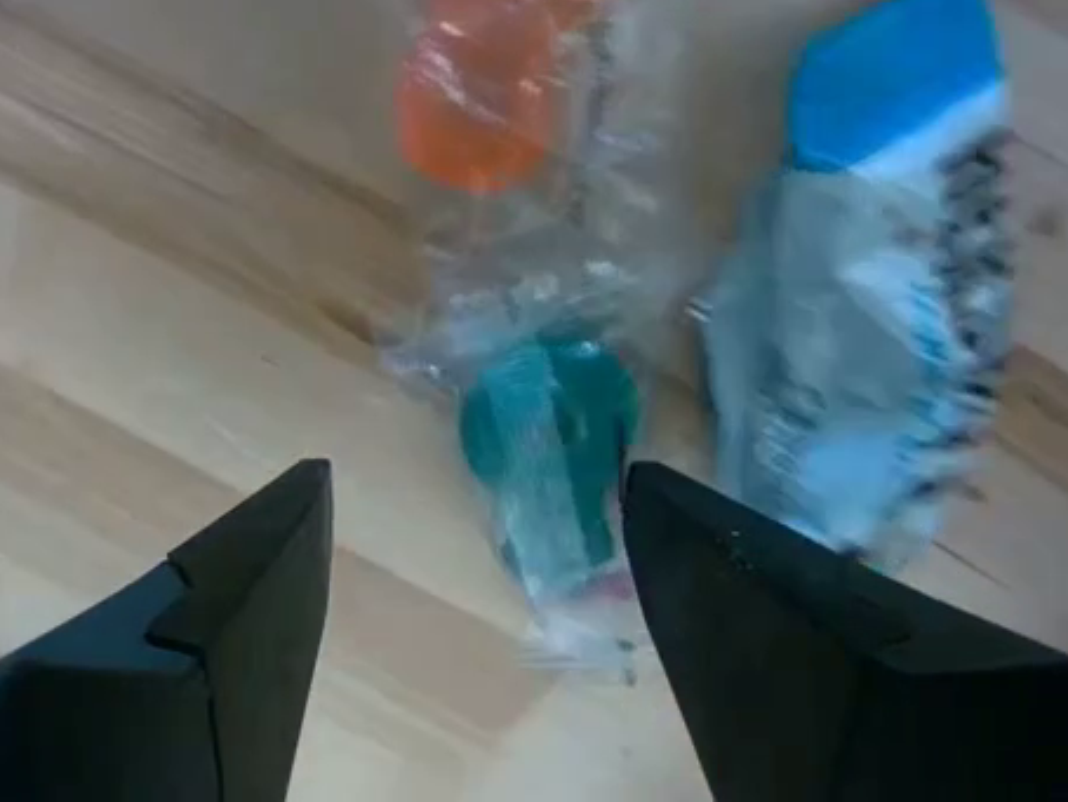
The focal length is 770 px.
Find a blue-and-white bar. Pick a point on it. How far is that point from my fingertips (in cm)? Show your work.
Where the fingertips would meet: pixel (500, 504), depth: about 10.9 cm
Blue-and-white bar: pixel (866, 358), depth: about 9.1 cm
Ahead = object depth - fingertip depth = 9.1 - 10.9 = -1.8 cm
Right of the fingertips: about 4.2 cm
Down from the fingertips: about -2.0 cm
Distance = sqrt(ahead^2 + right^2 + down^2) = sqrt((-1.8)^2 + 4.2^2 + (-2.0)^2) = 5.0 cm
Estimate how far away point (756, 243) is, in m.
0.094
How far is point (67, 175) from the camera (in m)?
0.111
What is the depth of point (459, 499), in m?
0.127
